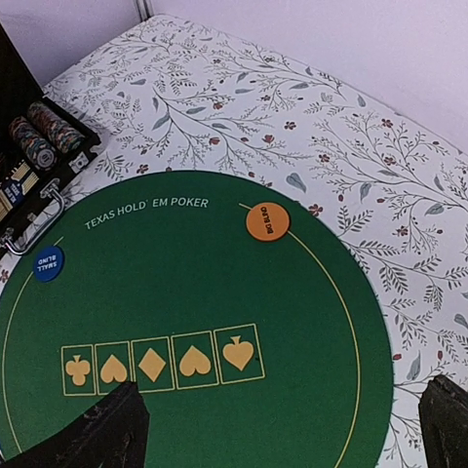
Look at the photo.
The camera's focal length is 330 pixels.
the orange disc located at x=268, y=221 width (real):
49 millimeters
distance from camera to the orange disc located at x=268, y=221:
374 millimeters
